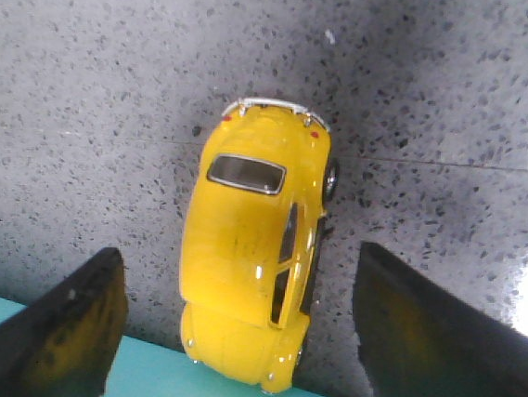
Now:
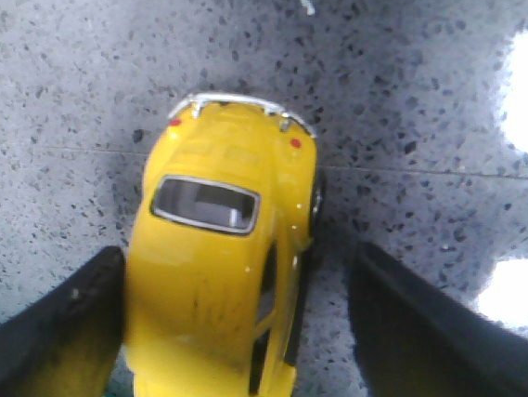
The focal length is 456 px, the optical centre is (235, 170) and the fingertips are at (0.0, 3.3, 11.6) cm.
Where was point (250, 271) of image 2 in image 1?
[276, 221]
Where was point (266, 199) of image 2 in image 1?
[291, 172]
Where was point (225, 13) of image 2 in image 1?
[269, 41]
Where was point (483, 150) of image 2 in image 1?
[458, 145]
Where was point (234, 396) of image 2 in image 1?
[259, 315]
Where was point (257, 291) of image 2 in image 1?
[280, 236]
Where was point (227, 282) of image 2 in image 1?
[259, 227]
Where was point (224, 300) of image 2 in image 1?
[257, 240]
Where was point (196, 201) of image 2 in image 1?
[240, 171]
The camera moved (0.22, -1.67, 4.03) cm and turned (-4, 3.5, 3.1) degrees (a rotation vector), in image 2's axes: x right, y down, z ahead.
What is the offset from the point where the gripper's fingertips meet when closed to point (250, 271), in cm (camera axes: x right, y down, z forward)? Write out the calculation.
Same point in image 1: (276, 221)
Lens distortion: small
Without the rotation = (276, 221) rotated by (4, -3.5, -3.1) degrees = (250, 187)
Parallax in y = 187 - 271 = -84 px
Pixels from centre = 187 - 170 = 17 px
Depth = (focal length * move down - pixels from centre * move ahead) / parallax = (456 * (-1.67) - 17 * 4.03) / (-84) = (-761.52 - 68.51) / (-84) = -830.03 / (-84) = 9.9 cm
Right of the camera = (x - centre x) * depth / focal length = (250 - 235) * 9.9 / 456 = 0.3 cm
Down from the camera = (y - centre y) * depth / focal length = (271 - 170) * 9.9 / 456 = 2.2 cm
From the fingertips = (right, down, depth) - fingertips = (0.3, 2.2, 9.9) - (0.0, 3.3, 11.6) = (0.3, -1.1, -1.7) cm
Between the fingers? maybe
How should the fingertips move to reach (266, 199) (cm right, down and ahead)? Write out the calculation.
Same point in image 1: (291, 172)
Lens distortion: small
Without the rotation = (291, 172) rotated by (4, -3.5, -3.1) degrees = (262, 138)
Parallax in y = 138 - 199 = -61 px
Pixels from centre = 138 - 170 = -32 px
Depth = (focal length * move down - pixels from centre * move ahead) / parallax = (456 * (-1.67) - (-32) * 4.03) / (-61) = (-761.52 - (-128.96)) / (-61) = -632.56 / (-61) = 10.4 cm
Right of the camera = (x - centre x) * depth / focal length = (266 - 235) * 10.4 / 456 = 0.7 cm
Down from the camera = (y - centre y) * depth / focal length = (199 - 170) * 10.4 / 456 = 0.7 cm
From the fingertips = (right, down, depth) - fingertips = (0.7, 0.7, 10.4) - (0.0, 3.3, 11.6) = (0.7, -2.6, -1.2) cm
Between the fingers? no
